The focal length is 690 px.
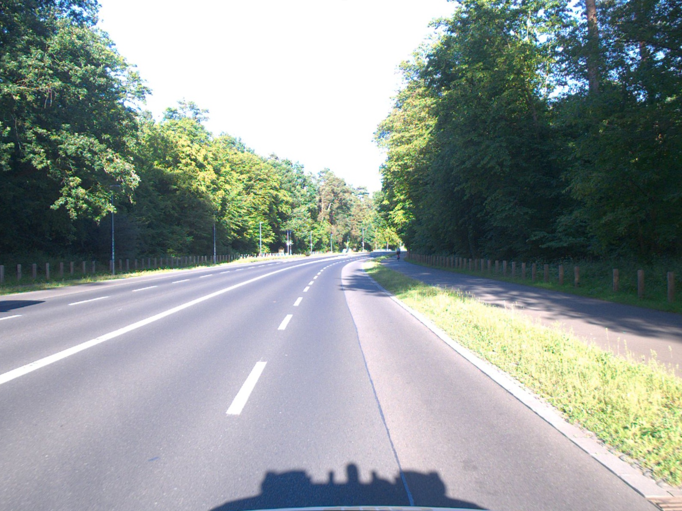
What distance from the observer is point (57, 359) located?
9.41m

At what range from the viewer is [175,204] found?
228 feet

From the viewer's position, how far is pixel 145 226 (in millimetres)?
55878

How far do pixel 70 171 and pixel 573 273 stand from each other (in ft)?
74.2

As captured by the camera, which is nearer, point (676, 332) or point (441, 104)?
point (676, 332)

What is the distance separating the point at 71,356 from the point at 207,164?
6453 cm

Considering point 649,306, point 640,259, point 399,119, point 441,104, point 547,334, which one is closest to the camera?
point 547,334

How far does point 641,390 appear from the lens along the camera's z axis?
6716mm

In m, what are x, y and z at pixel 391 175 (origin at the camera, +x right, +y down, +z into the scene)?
(4.07, -6.23, 56.01)

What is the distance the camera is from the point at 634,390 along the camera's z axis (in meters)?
6.77

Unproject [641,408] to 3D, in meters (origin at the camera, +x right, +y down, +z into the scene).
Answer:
(2.80, 1.36, 6.43)

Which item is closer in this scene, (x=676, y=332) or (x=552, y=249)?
(x=676, y=332)

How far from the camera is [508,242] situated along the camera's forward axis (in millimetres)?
38044

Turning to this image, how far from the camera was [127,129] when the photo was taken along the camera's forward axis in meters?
35.0

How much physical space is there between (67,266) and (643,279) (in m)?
32.7

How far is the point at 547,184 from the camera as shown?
33667 mm

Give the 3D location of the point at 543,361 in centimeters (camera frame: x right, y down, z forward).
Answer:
(265, 133, 903)

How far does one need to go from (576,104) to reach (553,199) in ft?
44.9

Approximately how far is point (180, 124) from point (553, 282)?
59509mm

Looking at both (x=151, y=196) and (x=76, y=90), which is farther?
(x=151, y=196)

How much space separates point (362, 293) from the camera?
2339cm

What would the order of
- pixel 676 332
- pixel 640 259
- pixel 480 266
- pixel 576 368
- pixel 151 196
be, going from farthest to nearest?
pixel 151 196 → pixel 480 266 → pixel 640 259 → pixel 676 332 → pixel 576 368

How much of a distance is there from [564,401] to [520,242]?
2776 centimetres
